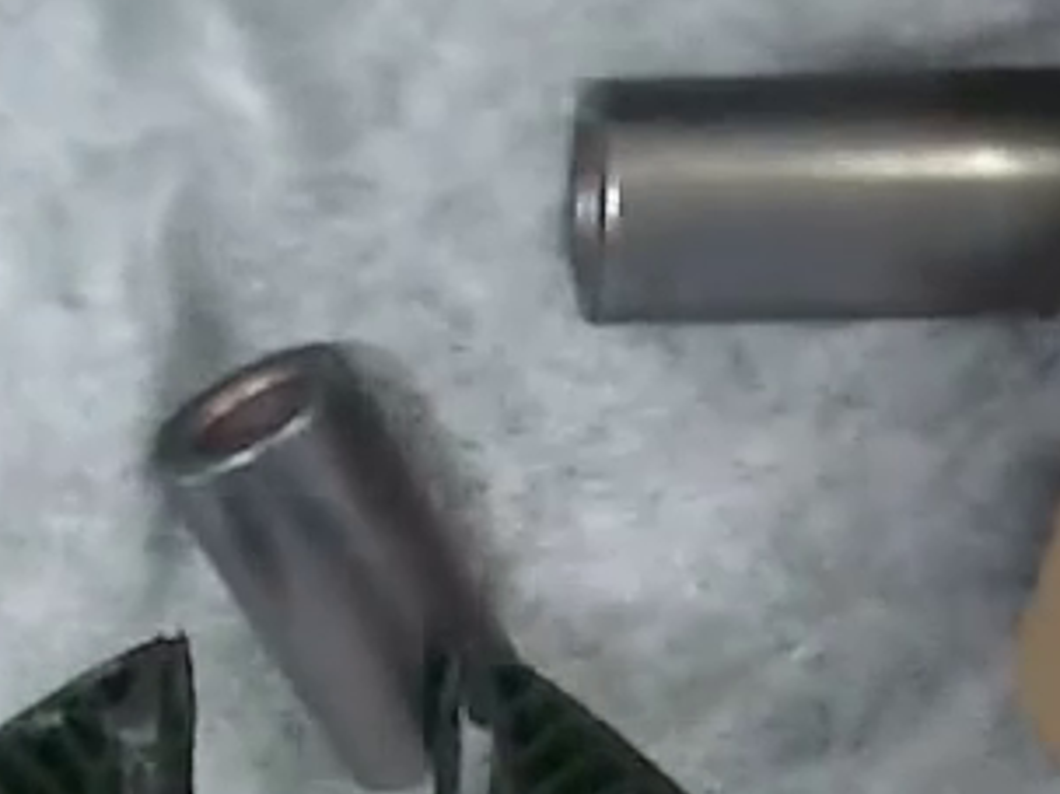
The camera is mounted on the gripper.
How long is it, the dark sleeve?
Roughly 3.3 centimeters at its longest.

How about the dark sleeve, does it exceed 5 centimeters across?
No

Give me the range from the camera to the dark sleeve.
Depth: 13.2 centimeters.

